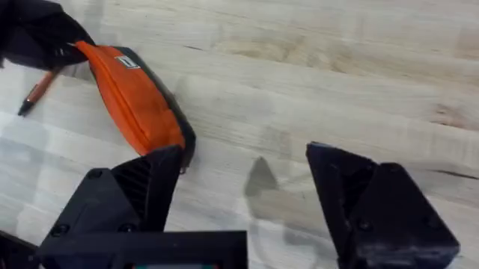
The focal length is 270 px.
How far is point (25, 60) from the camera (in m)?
0.365
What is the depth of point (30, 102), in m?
0.491
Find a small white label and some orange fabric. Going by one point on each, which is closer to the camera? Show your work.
Small white label: pixel (123, 59), depth ≈ 41.0 cm
Orange fabric: pixel (144, 116), depth ≈ 34.9 cm
Compare the depths: 34.9 < 41.0
Closer to the camera: orange fabric
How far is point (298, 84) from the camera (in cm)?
39.6
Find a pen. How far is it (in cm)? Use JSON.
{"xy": [40, 87], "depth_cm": 48.9}
